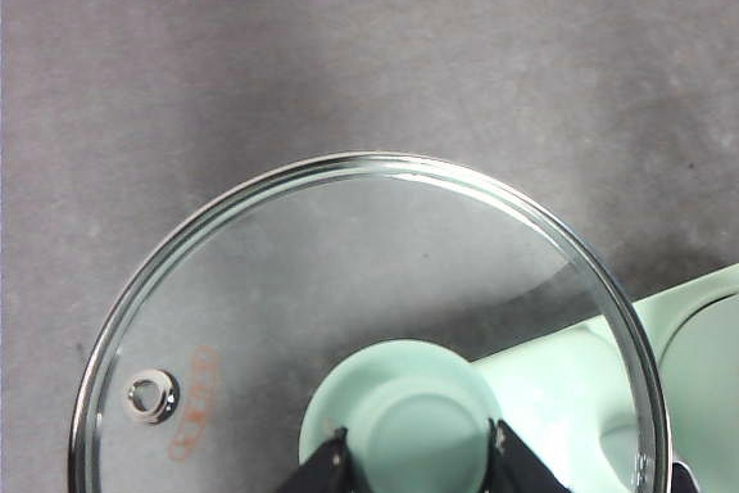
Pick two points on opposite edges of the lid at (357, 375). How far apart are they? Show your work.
Physical size ≈ 15.2 cm
Endpoints: (74, 419), (642, 331)
Apparent size = √((642 - 74)² + (419 - 331)²) = 575 px
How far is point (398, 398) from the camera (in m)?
0.112
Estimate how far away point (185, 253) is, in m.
0.149
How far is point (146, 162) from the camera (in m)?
0.403
